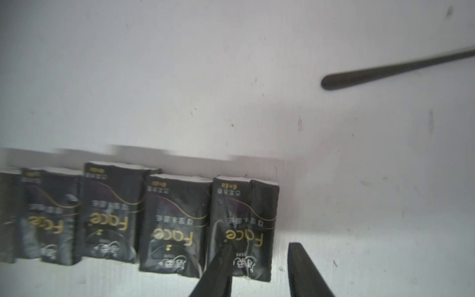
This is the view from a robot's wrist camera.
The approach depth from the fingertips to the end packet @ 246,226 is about 0.5in.
